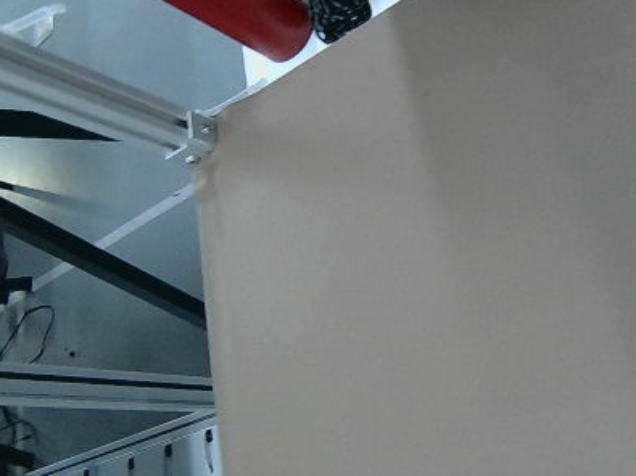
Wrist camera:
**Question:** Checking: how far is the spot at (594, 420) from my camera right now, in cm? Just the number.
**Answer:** 37.3

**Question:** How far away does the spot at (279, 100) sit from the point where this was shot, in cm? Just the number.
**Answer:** 64.0

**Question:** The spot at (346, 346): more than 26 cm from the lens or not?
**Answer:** yes

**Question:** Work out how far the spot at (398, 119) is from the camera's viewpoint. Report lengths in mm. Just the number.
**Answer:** 522

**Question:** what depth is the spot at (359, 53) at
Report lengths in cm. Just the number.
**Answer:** 57.5

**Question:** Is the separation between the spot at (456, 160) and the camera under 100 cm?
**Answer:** yes

